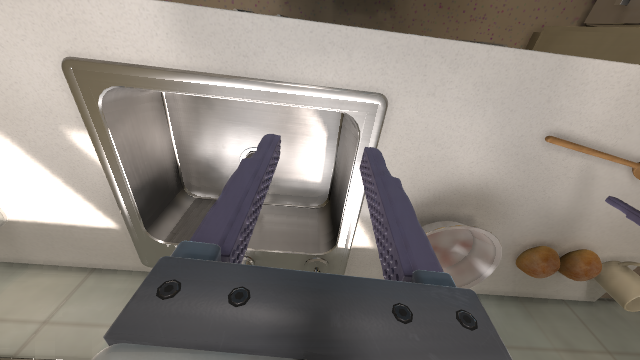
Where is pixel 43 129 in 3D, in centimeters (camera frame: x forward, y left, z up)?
(45.6, 50.8, 9.3)

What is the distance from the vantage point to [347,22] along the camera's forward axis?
3.727ft

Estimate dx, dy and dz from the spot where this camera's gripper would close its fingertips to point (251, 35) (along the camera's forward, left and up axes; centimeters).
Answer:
(20.9, 10.5, 20.1)

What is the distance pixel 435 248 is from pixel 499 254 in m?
0.131

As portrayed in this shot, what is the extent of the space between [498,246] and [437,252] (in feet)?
0.453

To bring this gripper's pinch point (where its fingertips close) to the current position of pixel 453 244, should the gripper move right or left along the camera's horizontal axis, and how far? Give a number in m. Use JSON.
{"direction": "right", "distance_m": 0.329}

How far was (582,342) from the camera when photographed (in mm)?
643

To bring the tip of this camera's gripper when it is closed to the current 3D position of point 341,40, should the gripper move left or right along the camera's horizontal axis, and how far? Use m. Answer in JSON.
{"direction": "right", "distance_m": 0.032}

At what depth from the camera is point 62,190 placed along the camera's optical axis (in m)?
0.529

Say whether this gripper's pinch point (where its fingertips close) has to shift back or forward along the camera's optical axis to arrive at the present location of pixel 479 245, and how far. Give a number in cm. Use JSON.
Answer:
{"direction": "forward", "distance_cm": 40.5}

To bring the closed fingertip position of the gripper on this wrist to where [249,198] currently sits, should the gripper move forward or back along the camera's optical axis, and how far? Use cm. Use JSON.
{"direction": "back", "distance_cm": 6.6}

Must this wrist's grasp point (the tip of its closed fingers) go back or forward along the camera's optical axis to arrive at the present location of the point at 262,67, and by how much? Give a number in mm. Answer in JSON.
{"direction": "forward", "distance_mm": 233}

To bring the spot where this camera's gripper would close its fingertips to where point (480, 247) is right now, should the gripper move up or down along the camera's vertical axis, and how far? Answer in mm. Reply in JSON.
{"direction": "down", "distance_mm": 174}

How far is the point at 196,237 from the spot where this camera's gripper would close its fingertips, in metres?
0.103

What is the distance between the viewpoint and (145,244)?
613mm

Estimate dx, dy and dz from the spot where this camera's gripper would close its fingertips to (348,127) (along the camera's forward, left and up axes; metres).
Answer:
(0.388, -0.063, 0.099)

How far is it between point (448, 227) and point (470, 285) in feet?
0.720

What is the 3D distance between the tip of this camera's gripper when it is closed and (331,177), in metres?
0.547

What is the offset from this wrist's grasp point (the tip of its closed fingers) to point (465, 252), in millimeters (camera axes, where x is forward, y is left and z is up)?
(440, -355, -196)

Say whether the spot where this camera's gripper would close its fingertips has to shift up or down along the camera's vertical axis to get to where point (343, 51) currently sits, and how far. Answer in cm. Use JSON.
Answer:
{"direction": "up", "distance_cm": 18.3}
